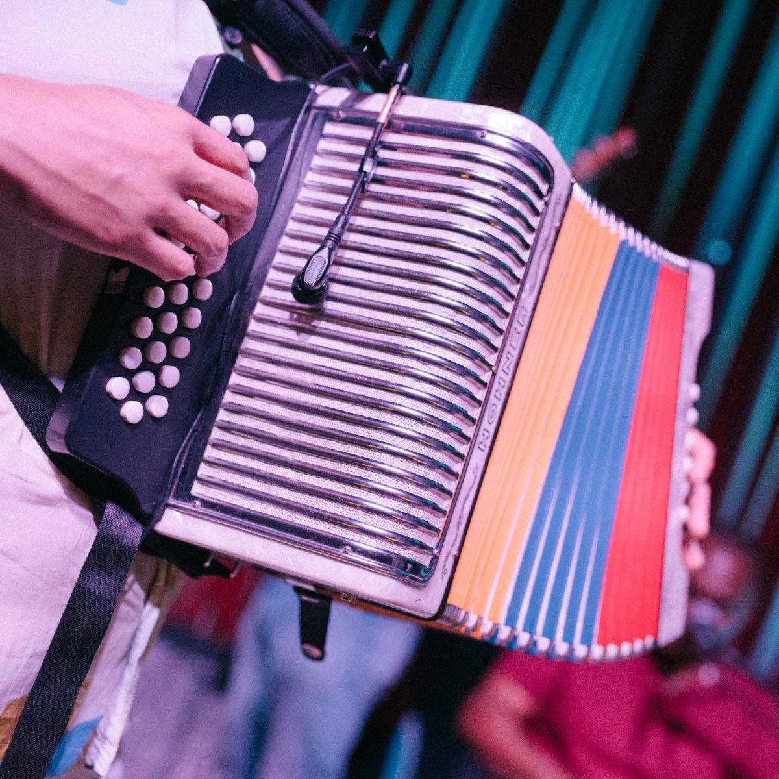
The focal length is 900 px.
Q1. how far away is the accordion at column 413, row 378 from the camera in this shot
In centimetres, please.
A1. 49.5 centimetres

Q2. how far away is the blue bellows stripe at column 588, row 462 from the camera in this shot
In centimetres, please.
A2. 63.7 centimetres

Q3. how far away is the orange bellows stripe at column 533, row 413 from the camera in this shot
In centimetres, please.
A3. 59.2 centimetres

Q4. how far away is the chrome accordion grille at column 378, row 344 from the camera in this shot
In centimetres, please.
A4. 50.2 centimetres

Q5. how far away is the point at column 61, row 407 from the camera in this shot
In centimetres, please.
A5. 48.5 centimetres

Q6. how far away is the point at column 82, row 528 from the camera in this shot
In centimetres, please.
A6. 51.9 centimetres

